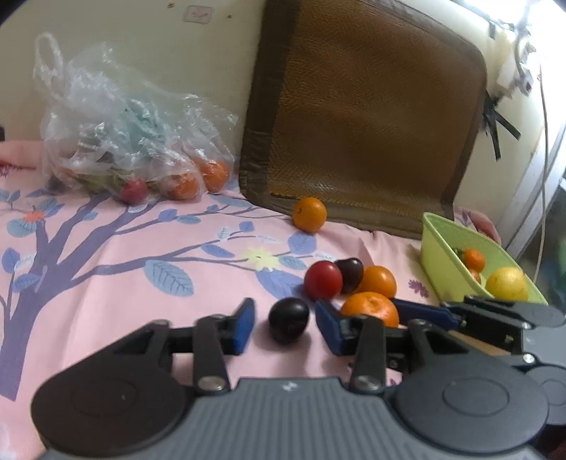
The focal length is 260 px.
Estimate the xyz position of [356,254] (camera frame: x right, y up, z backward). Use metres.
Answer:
(0.066, -0.012, -0.253)

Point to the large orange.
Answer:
[370,309]

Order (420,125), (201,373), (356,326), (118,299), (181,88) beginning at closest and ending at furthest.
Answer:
(201,373) → (356,326) → (118,299) → (181,88) → (420,125)

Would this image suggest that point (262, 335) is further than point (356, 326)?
Yes

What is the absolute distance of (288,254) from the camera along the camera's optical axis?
22.9cm

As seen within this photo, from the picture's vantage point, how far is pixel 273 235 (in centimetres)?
24.8

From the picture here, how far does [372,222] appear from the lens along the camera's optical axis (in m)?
0.33

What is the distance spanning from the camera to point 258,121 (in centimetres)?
30.0

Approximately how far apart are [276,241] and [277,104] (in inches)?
6.82

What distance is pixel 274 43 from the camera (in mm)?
241

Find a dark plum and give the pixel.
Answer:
[288, 320]

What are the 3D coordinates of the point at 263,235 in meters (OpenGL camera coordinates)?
(-0.024, 0.007, -0.243)

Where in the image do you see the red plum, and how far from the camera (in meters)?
[323, 279], 0.180 meters

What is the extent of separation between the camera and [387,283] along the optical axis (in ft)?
0.64

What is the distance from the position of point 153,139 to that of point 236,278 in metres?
0.17

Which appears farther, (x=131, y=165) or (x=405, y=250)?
(x=405, y=250)

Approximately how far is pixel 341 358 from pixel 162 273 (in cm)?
13.2

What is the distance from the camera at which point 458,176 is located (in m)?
0.39

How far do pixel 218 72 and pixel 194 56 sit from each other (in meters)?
0.04

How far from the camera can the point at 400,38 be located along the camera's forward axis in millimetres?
242
